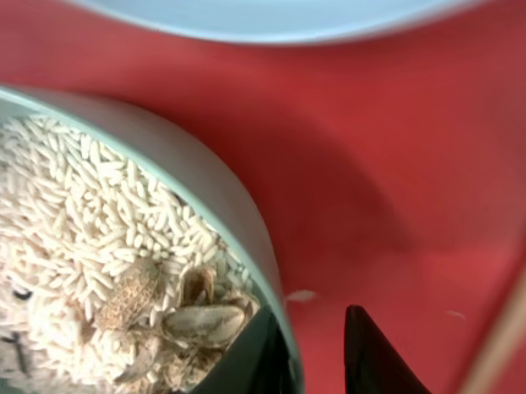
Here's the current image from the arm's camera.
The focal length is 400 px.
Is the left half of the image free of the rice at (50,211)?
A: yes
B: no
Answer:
B
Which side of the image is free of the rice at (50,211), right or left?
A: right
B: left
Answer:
A
